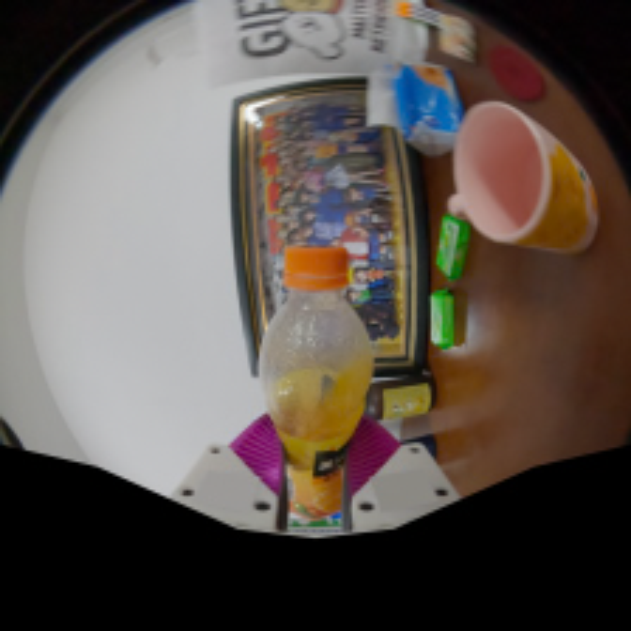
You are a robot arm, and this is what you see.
Input: What's the difference between how far the spot at pixel (147,178) is and how far the spot at pixel (452,223) is from the camera, in centimeters? Just the number.
Output: 18
Input: Quick check: how far is the spot at pixel (452,223) from the spot at pixel (150,314), in centimeters? Just the number.
Output: 67
Input: For the spot at pixel (460,392) and the spot at pixel (207,159), which is farther from the camera?
Output: spot at pixel (207,159)
Input: Tell me how far into the scene the spot at pixel (477,212) sits, measured from the camera. [centimeters] Just the number.
Output: 13
Input: How far does the camera sit from the spot at pixel (263,322), in centimeters? Just the number.
Output: 48
Input: Is the spot at pixel (150,314) less than 30 cm away from where the picture was taken? (Y/N)
Output: N.
Input: Give me the direct distance from the spot at pixel (477,212) to the spot at pixel (147,178). [centimeters] Just the number.
Output: 69
